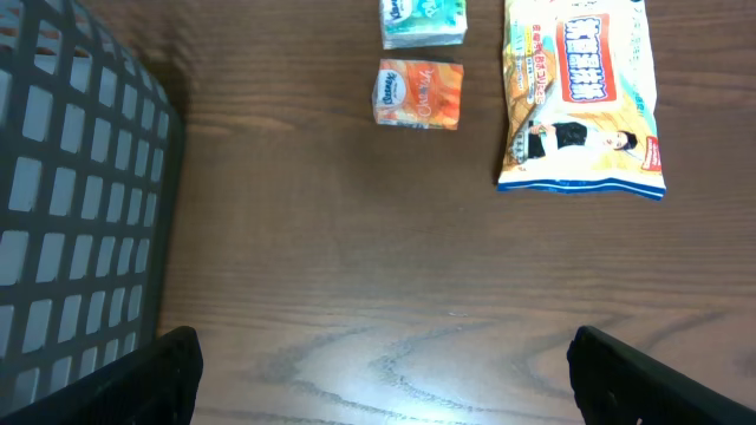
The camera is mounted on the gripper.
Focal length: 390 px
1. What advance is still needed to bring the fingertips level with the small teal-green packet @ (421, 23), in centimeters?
30.2
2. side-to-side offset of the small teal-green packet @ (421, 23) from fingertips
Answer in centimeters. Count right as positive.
+3.5
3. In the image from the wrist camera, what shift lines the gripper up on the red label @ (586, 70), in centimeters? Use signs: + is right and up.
(+17.0, +4.0)
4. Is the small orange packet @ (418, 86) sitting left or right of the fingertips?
right
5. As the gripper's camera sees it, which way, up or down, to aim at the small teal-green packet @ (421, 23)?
up
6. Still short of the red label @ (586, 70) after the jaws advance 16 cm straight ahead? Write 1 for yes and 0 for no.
1
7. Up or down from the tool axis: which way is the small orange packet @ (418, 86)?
up
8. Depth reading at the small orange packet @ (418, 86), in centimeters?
32.8
